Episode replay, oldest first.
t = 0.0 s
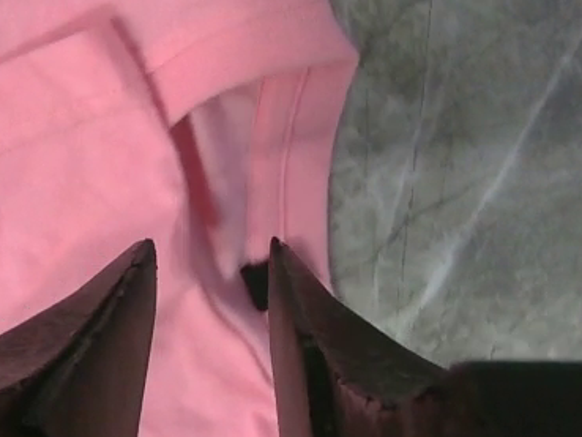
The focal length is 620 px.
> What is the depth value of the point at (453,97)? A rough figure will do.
About 165mm.
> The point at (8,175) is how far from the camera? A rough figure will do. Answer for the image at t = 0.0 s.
About 177mm.
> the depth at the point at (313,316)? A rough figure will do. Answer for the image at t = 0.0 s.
About 99mm.
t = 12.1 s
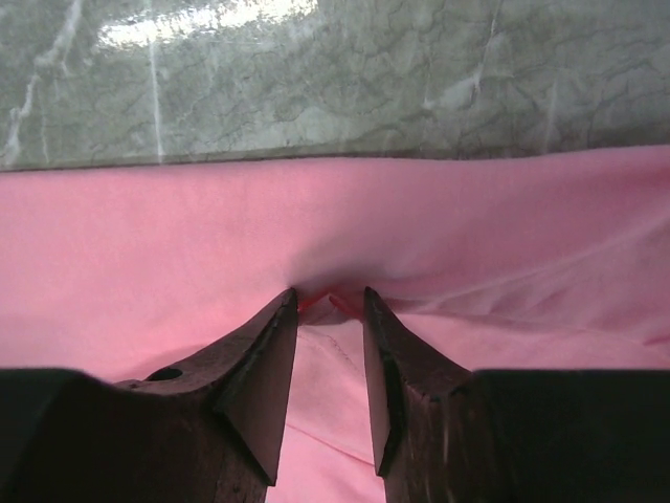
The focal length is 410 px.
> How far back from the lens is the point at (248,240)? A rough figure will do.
About 149mm.
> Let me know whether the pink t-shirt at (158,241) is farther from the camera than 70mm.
Yes.
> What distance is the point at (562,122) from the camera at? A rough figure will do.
About 116mm.
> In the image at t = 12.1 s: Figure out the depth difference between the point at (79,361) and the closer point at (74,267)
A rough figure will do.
About 34mm.
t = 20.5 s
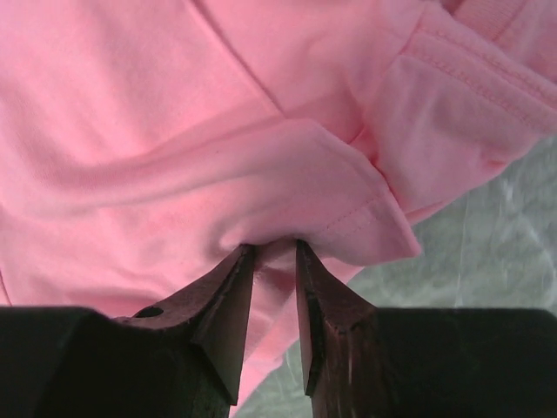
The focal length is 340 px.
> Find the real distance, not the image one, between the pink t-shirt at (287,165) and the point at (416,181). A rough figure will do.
About 48mm.
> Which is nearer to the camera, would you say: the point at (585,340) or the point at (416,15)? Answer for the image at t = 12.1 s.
The point at (416,15).
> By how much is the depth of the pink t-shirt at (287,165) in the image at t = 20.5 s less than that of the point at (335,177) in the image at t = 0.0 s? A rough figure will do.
51mm.
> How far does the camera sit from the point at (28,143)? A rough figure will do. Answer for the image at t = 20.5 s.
About 127mm.
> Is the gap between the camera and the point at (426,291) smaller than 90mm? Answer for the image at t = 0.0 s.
No.
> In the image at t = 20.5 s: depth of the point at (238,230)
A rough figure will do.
About 141mm.
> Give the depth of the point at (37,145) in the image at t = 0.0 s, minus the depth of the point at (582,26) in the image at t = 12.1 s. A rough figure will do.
68mm.
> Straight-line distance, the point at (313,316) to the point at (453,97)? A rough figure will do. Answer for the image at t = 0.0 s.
About 90mm.
